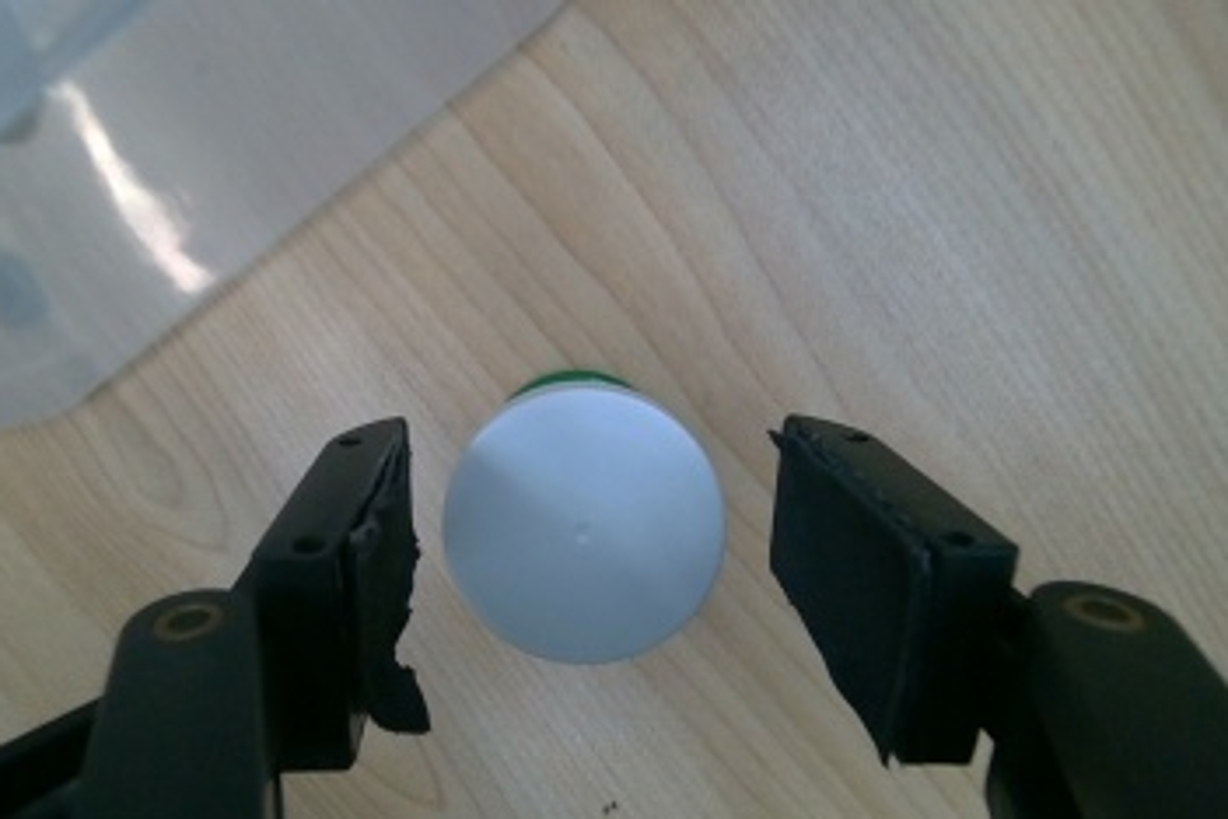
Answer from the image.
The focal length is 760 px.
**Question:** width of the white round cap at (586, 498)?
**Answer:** Close to 3.9 centimetres.

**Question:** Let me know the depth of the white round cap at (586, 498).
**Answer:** 10.7 centimetres, roughly.

